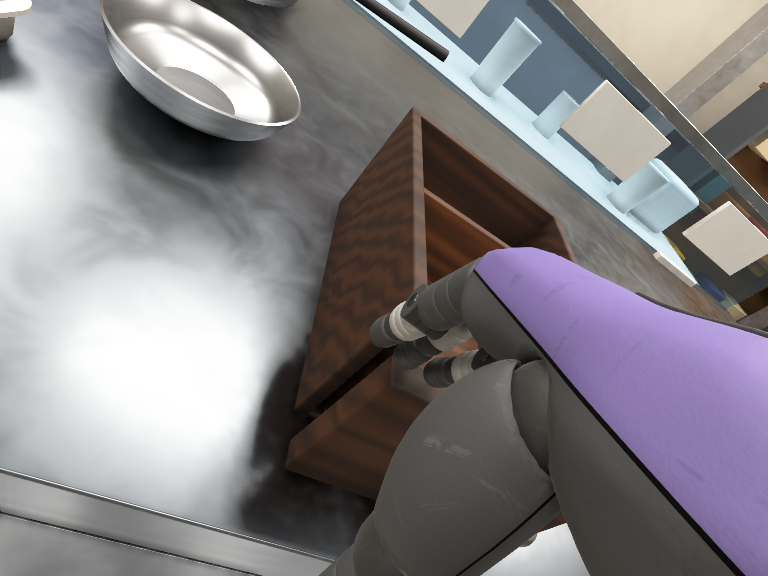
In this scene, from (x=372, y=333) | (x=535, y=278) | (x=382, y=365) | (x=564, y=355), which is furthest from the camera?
(x=382, y=365)

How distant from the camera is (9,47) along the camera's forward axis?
0.341 m

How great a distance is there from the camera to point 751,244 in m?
1.359

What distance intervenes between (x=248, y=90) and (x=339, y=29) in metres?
0.477

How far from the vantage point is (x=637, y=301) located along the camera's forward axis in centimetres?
8.3

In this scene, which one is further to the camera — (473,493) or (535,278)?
(535,278)

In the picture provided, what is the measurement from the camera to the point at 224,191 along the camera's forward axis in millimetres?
390

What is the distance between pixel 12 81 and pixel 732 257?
5.630 feet

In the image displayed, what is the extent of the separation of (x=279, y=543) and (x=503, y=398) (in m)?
0.219

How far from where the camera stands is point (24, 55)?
1.134 ft

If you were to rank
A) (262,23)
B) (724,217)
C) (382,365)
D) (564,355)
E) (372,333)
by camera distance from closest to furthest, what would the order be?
(564,355) → (372,333) → (382,365) → (262,23) → (724,217)

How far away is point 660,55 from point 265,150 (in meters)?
3.219

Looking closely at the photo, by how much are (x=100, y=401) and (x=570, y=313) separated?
9.54 inches

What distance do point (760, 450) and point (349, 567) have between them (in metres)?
0.081

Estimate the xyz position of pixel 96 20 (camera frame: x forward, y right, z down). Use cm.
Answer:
(42.6, -27.0, -25.2)

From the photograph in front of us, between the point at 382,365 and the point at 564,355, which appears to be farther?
the point at 382,365

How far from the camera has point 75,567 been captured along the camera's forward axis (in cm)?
22.9

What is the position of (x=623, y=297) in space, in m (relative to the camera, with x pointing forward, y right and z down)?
(0.085, 0.045, 0.002)

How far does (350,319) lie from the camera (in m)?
0.290

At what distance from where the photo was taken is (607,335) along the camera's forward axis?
7.2 cm

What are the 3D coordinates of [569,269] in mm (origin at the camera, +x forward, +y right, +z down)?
(103, 42, -4)

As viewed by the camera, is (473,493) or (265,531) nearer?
(473,493)

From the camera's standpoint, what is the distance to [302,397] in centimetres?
29.7
